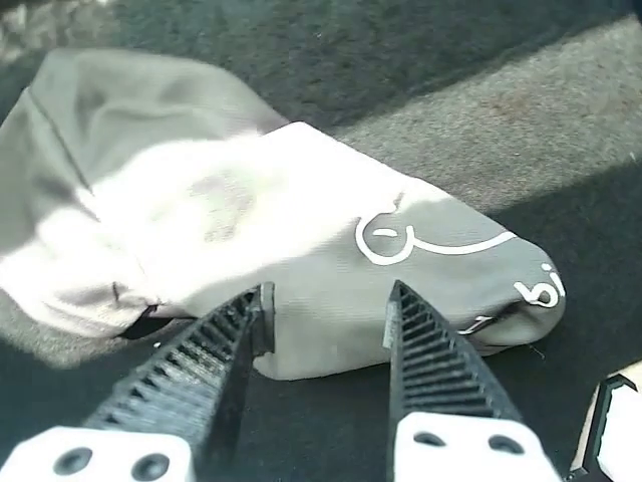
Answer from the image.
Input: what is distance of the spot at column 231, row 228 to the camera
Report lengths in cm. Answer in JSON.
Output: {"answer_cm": 23.8}
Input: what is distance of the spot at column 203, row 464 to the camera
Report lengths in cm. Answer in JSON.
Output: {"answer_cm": 7.6}
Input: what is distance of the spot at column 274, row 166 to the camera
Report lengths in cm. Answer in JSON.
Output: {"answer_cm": 23.7}
